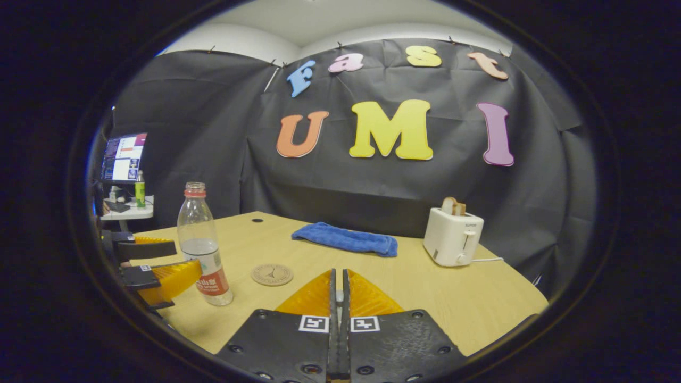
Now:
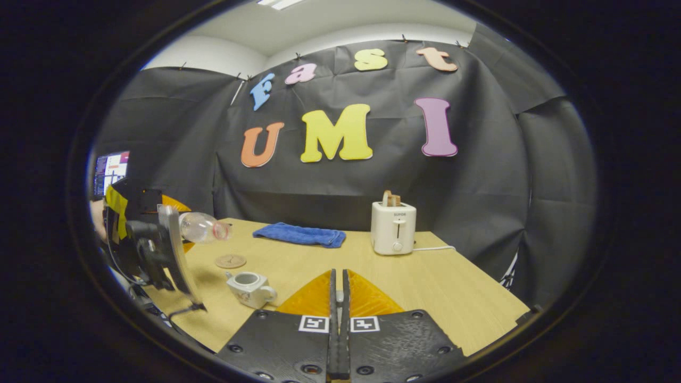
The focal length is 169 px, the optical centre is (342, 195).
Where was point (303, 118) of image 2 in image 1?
[353, 108]
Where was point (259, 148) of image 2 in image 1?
[299, 137]
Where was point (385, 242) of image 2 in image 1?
[451, 254]
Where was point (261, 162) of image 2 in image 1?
[301, 153]
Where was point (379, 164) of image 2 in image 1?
[439, 167]
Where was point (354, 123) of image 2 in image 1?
[413, 120]
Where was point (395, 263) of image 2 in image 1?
[453, 275]
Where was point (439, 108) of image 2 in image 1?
[499, 115]
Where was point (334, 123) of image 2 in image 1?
[390, 117]
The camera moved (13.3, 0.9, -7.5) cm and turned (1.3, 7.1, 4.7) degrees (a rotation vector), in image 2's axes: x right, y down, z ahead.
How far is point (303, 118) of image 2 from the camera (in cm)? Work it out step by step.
Same point in image 1: (353, 108)
Lens distortion: too large to triangulate
Estimated depth ≈ 79.0 cm
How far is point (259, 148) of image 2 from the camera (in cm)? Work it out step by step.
Same point in image 1: (299, 137)
Lens distortion: too large to triangulate
Estimated depth ≈ 86.8 cm
